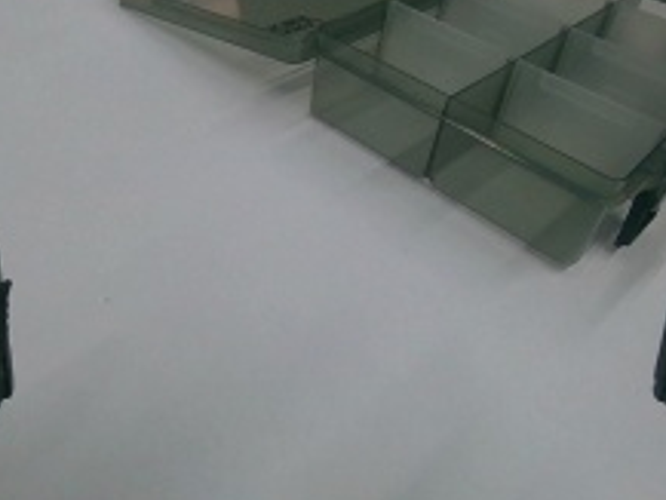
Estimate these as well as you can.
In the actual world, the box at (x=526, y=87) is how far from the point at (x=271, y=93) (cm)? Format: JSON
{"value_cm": 11.1}

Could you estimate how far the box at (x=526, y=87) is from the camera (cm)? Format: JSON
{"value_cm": 27.1}

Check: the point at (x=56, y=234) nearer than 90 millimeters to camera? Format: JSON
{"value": false}

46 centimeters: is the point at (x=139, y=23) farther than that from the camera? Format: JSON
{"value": false}

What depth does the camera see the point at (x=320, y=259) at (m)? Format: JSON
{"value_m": 0.233}

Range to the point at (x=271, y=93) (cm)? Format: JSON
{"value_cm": 30.4}

